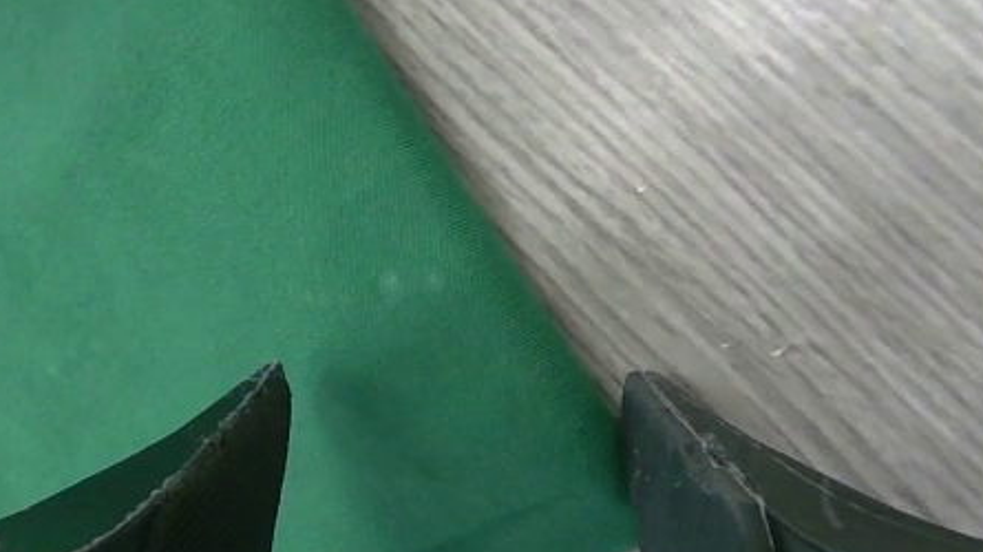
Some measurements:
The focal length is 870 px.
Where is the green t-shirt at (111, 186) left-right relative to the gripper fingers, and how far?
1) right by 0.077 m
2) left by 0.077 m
2)
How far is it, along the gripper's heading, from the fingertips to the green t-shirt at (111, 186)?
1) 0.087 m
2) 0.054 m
2)
